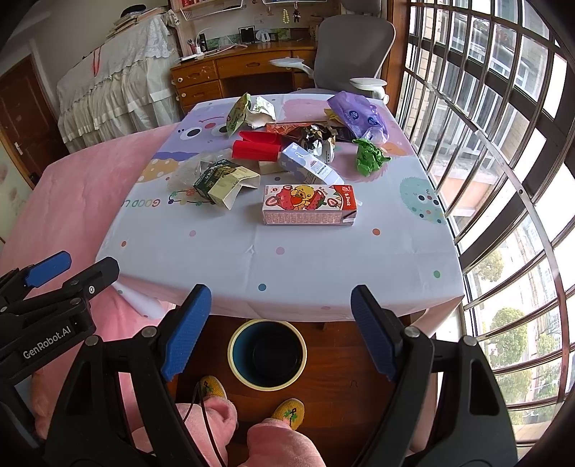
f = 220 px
Input: Compute the depth of the spot at pixel <222, 42> in camera coordinates. Use m.
Output: 1.316 m from the camera.
Input: How far is the spot at pixel <182, 231> from where the picture was taken? Use m.
Output: The camera is 0.353 m from the spot at pixel <182, 231>.
Input: How far is the spot at pixel <213, 152> from me, looking through this camera? Use m.
Output: Somewhere near 0.478 m.
Input: Depth-wise, which is further back, the spot at pixel <388, 369> or the spot at pixel <396, 209>?
Output: The spot at pixel <396, 209> sits farther back.
Input: how far away is the spot at pixel <129, 256> from the camera in this shot
Use m.
Output: Roughly 0.331 m.
